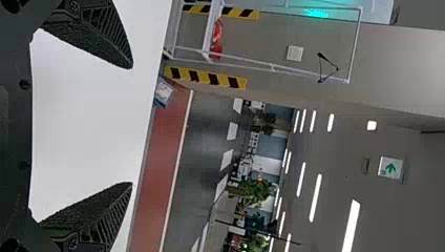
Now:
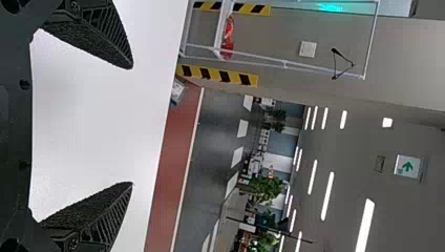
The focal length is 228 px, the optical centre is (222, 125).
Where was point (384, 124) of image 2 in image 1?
[369, 127]
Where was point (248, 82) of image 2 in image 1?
[236, 85]
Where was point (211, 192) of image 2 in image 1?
[200, 195]
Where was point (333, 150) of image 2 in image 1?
[320, 153]
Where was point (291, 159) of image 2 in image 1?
[280, 161]
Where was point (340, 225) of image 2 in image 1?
[327, 226]
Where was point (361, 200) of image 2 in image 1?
[348, 201]
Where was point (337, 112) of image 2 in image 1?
[324, 115]
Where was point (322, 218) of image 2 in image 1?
[311, 220]
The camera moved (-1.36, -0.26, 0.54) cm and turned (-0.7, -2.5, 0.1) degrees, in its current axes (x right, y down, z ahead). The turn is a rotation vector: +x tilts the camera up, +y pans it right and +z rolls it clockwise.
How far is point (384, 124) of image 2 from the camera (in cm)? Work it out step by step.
Same point in image 1: (369, 127)
Lens distortion: small
Without the rotation = (369, 127) rotated by (0.7, 2.5, -0.1) degrees = (383, 124)
Shift in x = 383 − 384 = -1 px, too small to triangulate
Estimated depth ≈ 349.6 cm
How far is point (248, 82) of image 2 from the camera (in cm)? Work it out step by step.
Same point in image 1: (236, 85)
Lens distortion: small
Without the rotation = (236, 85) rotated by (0.7, 2.5, -0.1) degrees = (246, 82)
Shift in x = 246 − 248 = -2 px, too small to triangulate
Estimated depth ≈ 201.4 cm
